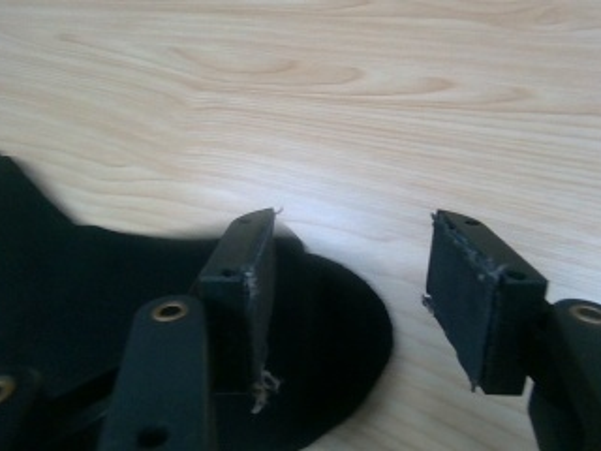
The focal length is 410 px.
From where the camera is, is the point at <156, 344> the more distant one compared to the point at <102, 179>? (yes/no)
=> no
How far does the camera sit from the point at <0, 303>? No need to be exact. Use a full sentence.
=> The depth at the point at <0, 303> is 8 inches.
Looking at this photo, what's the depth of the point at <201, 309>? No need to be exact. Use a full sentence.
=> The z-distance from the camera to the point at <201, 309> is 3 inches.
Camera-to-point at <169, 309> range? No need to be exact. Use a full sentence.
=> In this image, the depth of the point at <169, 309> is roughly 3 inches.
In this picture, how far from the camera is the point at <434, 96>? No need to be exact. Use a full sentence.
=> The point at <434, 96> is at a depth of 8 inches.
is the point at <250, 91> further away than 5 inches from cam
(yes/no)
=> yes
